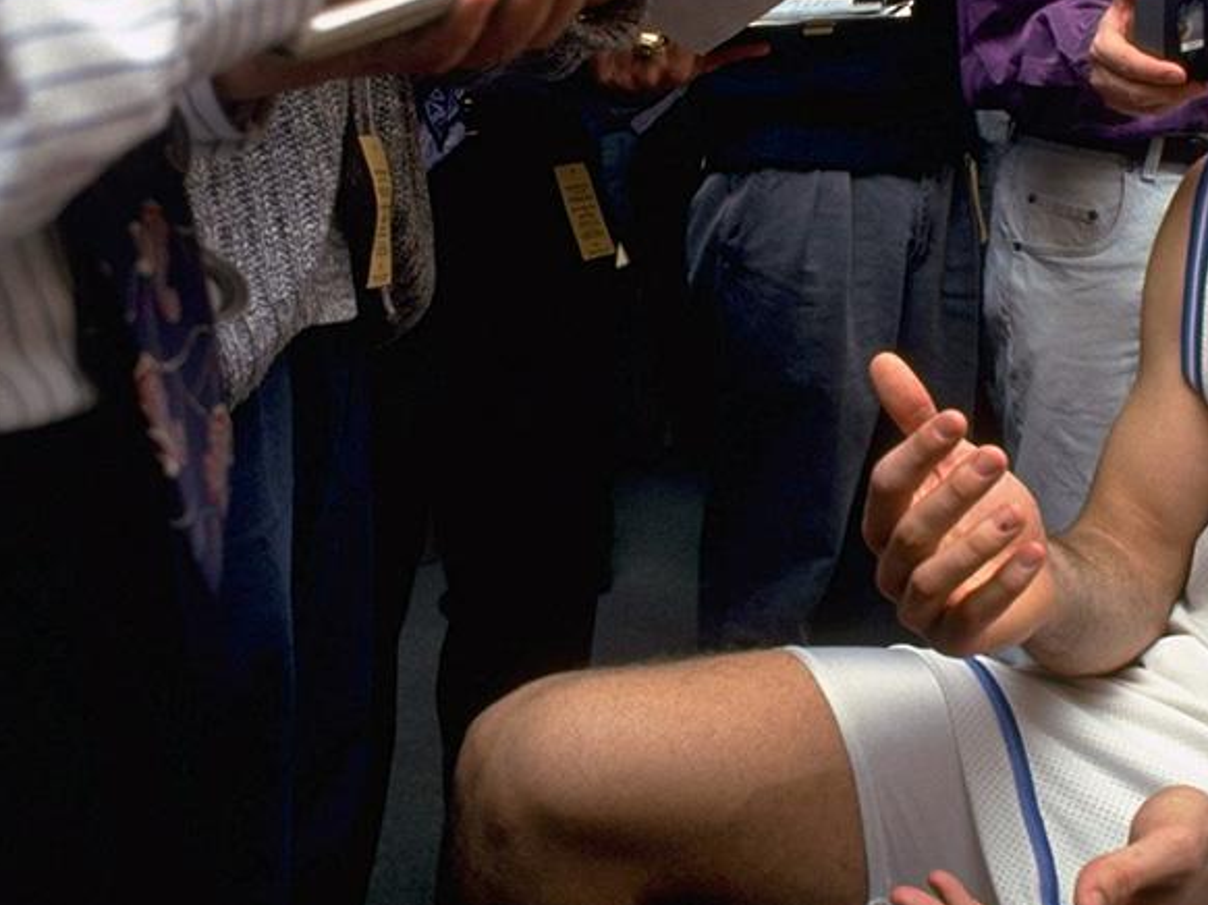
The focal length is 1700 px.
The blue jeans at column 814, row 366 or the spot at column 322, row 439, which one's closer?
the spot at column 322, row 439
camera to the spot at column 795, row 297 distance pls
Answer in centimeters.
186.4 centimeters
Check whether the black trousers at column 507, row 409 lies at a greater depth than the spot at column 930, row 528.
yes
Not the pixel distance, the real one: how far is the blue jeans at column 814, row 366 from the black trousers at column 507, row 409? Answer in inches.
15.4 inches
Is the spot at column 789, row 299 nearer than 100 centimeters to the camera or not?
no
